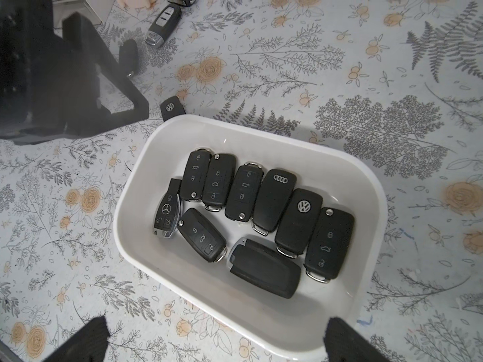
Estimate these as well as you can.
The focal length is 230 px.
<question>In 3D, how far are the fingertips from the shallow white rectangular storage box at <284, 325>? I need it in cm. No need to be exact. Digits only.</question>
<answer>15</answer>
<question>how far is the car key at <334, 227> away from the gripper tips
I need it in cm. No need to be exact. Digits only.</question>
<answer>18</answer>
